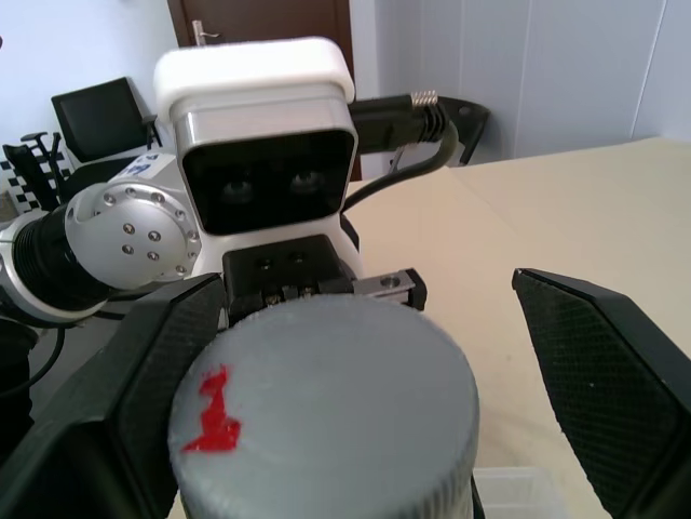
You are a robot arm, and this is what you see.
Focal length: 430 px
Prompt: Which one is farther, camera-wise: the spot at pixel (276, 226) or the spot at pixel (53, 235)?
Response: the spot at pixel (53, 235)

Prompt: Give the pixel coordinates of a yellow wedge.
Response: no yellow wedge visible

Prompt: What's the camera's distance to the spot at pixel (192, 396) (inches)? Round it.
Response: 3 inches

